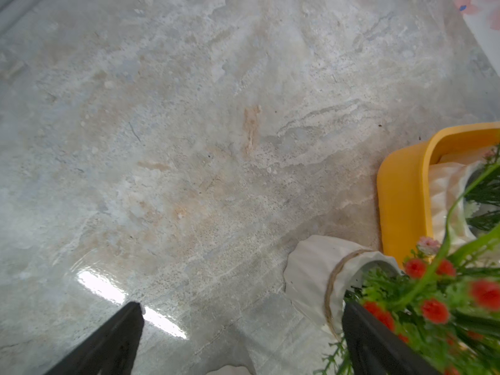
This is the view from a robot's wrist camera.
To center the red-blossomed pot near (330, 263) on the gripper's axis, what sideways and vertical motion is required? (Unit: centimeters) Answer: 7.6 cm right and 4.9 cm down
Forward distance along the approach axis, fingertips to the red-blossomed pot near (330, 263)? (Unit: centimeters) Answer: approximately 7.6 cm
